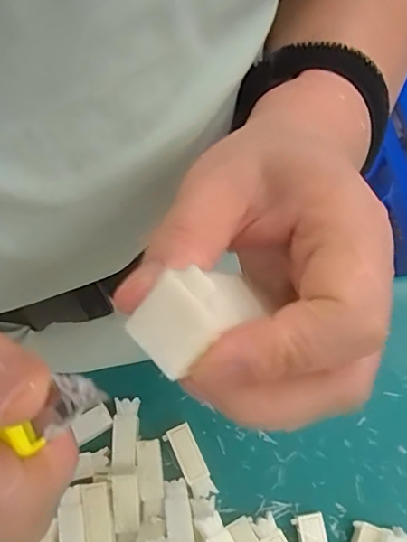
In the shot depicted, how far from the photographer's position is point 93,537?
38.4cm

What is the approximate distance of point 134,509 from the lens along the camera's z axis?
40.5 centimetres

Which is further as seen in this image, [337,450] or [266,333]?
[337,450]

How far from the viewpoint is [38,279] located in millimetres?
200

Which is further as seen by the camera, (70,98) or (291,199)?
(70,98)

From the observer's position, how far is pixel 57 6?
0.169 metres

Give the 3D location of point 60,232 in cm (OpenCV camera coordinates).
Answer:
(-5.4, -1.4, 19.7)

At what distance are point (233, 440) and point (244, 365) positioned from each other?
34.9cm

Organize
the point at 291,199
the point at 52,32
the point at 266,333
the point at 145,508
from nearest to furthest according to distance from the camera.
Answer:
1. the point at 266,333
2. the point at 291,199
3. the point at 52,32
4. the point at 145,508

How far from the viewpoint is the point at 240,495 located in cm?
42.9

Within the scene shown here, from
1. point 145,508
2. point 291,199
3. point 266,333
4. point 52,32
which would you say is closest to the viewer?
point 266,333

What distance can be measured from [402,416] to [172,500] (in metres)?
0.213

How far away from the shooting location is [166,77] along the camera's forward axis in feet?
0.629

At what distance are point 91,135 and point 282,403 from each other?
0.378 feet

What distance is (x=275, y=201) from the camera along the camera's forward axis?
152mm

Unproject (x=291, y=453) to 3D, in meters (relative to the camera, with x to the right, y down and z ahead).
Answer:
(0.076, 0.157, 0.441)

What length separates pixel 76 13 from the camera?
171 mm

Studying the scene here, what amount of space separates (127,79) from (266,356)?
0.115m

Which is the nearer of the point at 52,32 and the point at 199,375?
the point at 199,375

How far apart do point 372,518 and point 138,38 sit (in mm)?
404

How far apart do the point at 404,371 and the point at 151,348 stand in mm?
402

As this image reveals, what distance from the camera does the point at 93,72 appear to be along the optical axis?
7.07 inches

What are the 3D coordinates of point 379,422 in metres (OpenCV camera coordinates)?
(0.154, 0.133, 0.454)
